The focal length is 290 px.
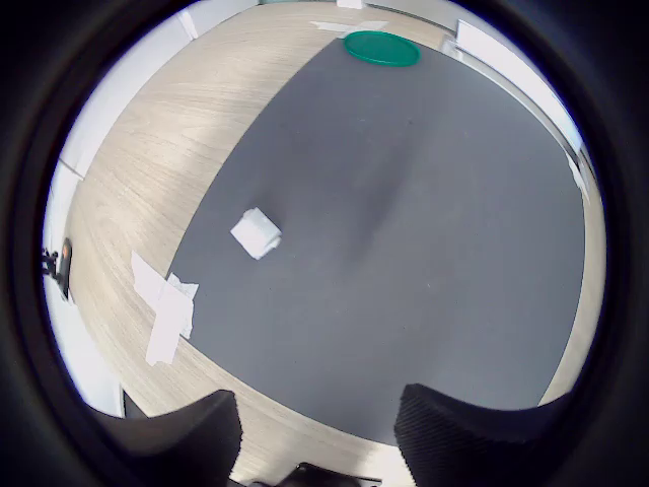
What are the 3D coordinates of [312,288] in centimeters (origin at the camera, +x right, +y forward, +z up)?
(-0.9, 18.1, -2.3)

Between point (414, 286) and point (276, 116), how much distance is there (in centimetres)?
16.9

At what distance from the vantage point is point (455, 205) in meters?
0.18

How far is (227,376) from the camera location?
173 millimetres

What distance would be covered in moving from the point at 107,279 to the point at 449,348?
317 mm

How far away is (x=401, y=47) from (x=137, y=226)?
1.100ft

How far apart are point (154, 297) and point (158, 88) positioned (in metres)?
0.31

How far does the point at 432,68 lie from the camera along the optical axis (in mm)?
213

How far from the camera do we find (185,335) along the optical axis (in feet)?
0.59

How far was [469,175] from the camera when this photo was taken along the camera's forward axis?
187 mm

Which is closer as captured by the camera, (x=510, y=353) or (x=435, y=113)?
(x=510, y=353)

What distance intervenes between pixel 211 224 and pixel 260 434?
0.17 metres

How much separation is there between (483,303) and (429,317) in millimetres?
44

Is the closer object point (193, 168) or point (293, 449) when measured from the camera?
point (293, 449)

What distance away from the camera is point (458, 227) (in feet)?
0.59

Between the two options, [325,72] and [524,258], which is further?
[325,72]

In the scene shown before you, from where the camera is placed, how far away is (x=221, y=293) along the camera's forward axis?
0.18m

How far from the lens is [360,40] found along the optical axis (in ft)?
0.73

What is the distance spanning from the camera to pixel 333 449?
0.16 m

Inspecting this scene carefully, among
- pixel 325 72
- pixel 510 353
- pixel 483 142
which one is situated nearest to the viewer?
pixel 510 353

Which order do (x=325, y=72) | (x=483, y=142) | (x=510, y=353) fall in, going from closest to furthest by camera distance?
(x=510, y=353) < (x=483, y=142) < (x=325, y=72)

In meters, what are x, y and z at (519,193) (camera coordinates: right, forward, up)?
(0.166, 0.181, 0.050)

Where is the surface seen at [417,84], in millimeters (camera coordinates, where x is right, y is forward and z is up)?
(85, 208, 158)
